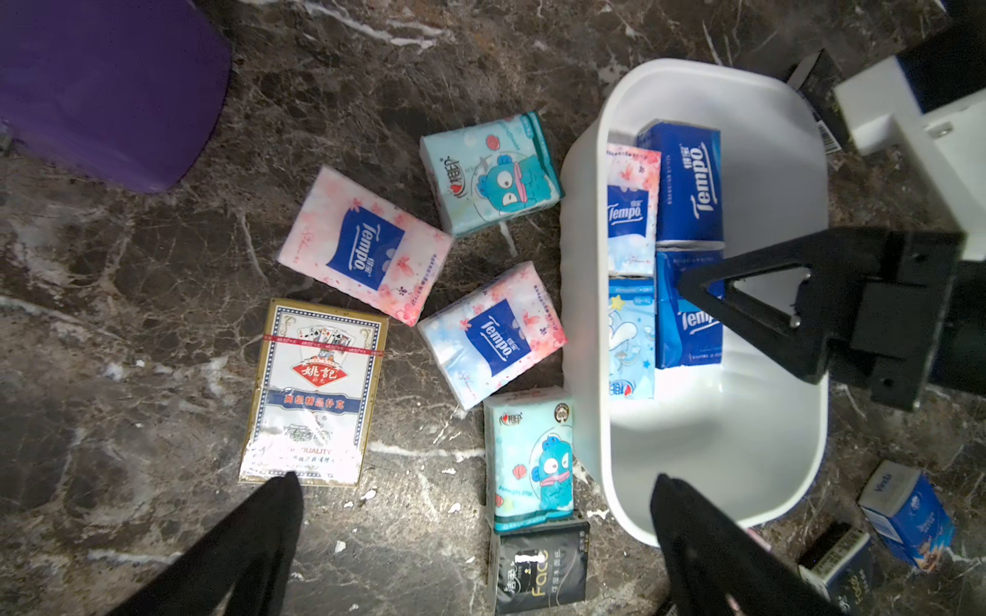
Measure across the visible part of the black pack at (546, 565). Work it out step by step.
Actual size ≈ 6.2 cm
Opposite edges: (493, 575), (588, 558)
Apparent size = √((588 − 493)² + (575 − 558)²) = 97 px
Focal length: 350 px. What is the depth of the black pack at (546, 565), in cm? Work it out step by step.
Distance = focal length × actual size ÷ apparent size = 350 × 6.2 ÷ 97 = 22.4 cm
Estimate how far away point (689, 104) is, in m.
0.213
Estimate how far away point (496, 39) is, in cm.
22.3
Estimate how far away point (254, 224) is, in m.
0.188
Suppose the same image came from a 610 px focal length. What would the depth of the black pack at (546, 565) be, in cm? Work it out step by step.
Distance = focal length × actual size ÷ apparent size = 610 × 6.2 ÷ 97 = 39.0 cm
